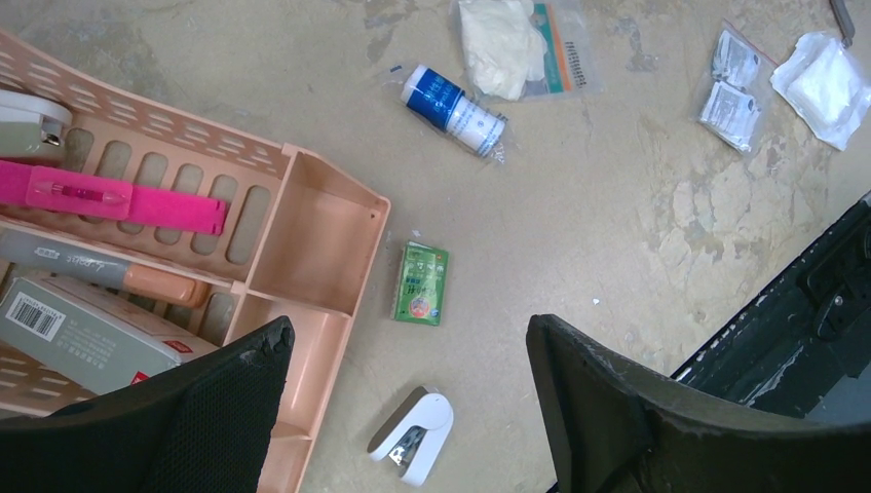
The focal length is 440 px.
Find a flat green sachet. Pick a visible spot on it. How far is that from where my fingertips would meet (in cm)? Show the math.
Where the fingertips would meet: pixel (418, 325), depth ≈ 14.8 cm
Flat green sachet: pixel (421, 282), depth ≈ 32.5 cm
Forward = object depth - fingertip depth = 32.5 - 14.8 = 17.7 cm
Right of the fingertips ≈ -0.7 cm
Down from the fingertips ≈ -0.1 cm
Straight-line distance = sqrt(forward^2 + right^2 + down^2) = sqrt(17.7^2 + (-0.7)^2 + (-0.1)^2) = 17.7 cm
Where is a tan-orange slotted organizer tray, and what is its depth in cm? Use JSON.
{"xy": [319, 216], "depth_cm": 32.7}
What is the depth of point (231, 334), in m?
0.23
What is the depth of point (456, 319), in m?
0.35
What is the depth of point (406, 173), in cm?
34.8
